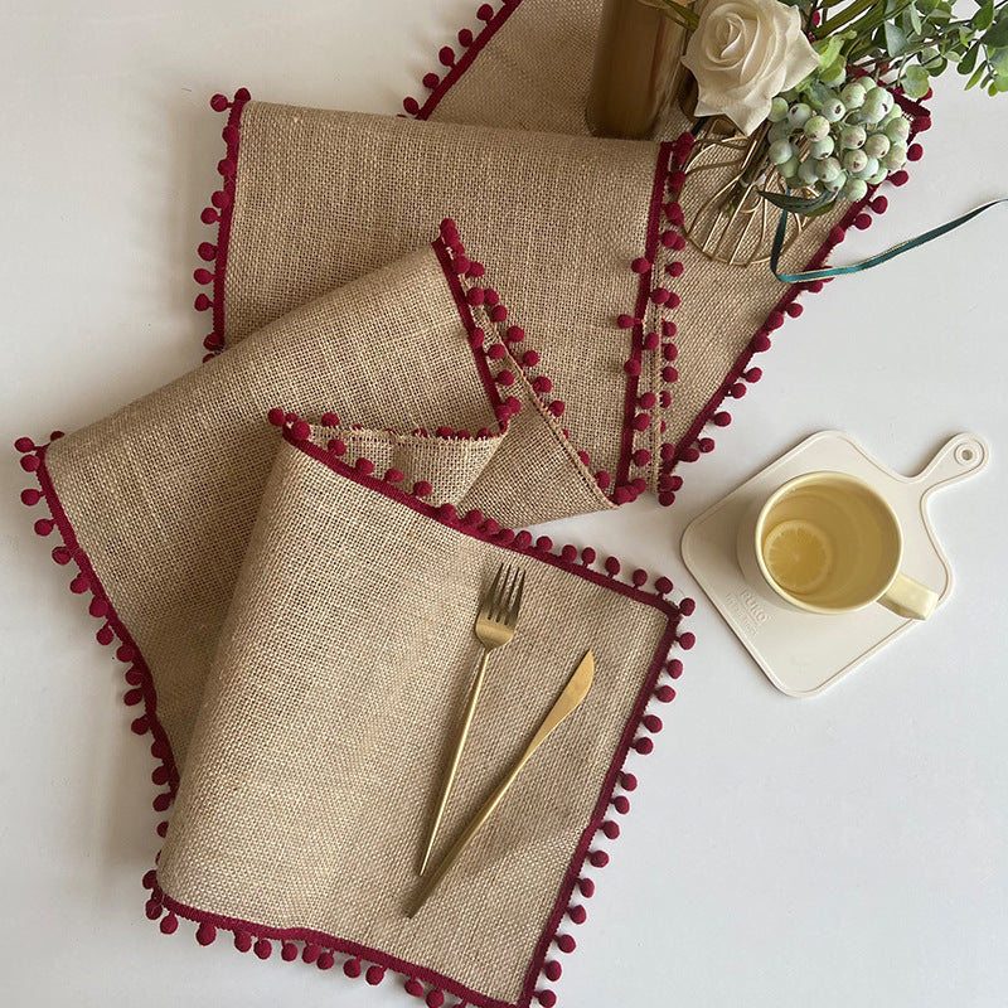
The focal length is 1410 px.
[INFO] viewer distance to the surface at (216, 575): 35 in
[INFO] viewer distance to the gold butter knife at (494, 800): 35 in
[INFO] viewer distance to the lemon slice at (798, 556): 36 in
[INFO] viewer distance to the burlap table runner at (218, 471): 34 in
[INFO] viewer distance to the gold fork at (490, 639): 36 in
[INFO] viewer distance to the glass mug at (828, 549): 36 in
